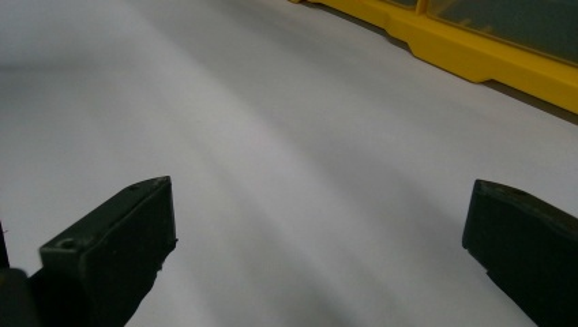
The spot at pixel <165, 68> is 0.0 centimeters above the table.
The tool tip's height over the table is 5.1 centimeters.
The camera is 14.5 centimeters above the table.
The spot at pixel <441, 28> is 2.5 centimeters above the table.
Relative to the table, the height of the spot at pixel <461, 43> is 2.4 centimeters.
